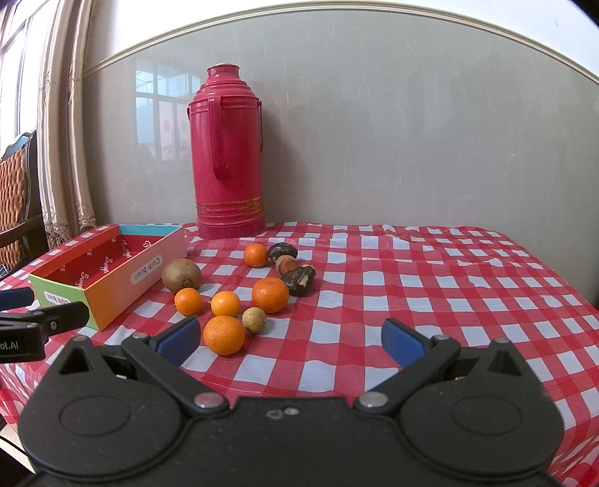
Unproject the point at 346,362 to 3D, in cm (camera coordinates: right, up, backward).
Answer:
(5.0, -10.0, -24.1)

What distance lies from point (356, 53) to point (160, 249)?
0.586m

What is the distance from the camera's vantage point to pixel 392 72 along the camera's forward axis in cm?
51.1

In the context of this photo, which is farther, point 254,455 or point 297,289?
point 297,289

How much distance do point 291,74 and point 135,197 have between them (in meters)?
0.573

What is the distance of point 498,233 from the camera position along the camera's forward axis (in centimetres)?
56.5

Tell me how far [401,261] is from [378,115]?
0.350 metres

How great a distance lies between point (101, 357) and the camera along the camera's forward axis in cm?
6.6

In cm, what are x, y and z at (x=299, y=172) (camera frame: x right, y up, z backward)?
(1.7, 19.1, -64.0)

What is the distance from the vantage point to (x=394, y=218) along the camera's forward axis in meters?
0.635

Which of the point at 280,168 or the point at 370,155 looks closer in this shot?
the point at 370,155

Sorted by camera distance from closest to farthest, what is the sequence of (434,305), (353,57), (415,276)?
(434,305) < (415,276) < (353,57)

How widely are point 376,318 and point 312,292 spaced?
96 mm

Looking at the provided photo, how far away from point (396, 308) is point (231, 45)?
692mm

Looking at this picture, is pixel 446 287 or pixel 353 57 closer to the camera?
pixel 446 287

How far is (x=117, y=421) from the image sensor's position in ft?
0.137

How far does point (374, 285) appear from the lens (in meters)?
0.372

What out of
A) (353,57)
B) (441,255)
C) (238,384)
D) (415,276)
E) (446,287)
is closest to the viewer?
(238,384)

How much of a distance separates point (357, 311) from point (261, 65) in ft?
1.943

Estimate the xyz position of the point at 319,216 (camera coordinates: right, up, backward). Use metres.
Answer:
(0.067, 0.091, -0.668)

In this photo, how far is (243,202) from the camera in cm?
54.9

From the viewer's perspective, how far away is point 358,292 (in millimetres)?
360

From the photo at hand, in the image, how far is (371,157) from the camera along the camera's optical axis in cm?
59.6
